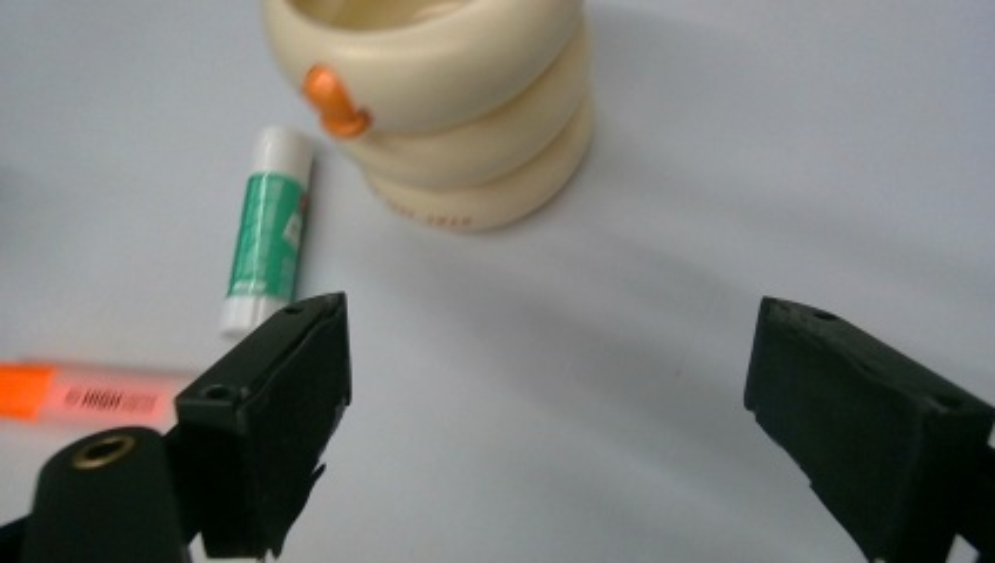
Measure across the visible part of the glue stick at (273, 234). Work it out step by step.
Actual size ≈ 2.3 cm
Opposite edges: (241, 229), (298, 239)
Size in pixels = √((298 - 241)² + (239 - 229)²) = 58 px
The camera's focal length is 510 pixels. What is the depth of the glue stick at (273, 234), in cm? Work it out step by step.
Distance = focal length × actual size / size in pixels = 510 × 2.3 / 58 = 20.2 cm
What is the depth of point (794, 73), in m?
0.215
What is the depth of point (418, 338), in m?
0.206
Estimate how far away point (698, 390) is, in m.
0.177
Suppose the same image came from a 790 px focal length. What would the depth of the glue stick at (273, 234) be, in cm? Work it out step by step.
Distance = focal length × actual size / size in pixels = 790 × 2.3 / 58 = 31.3 cm
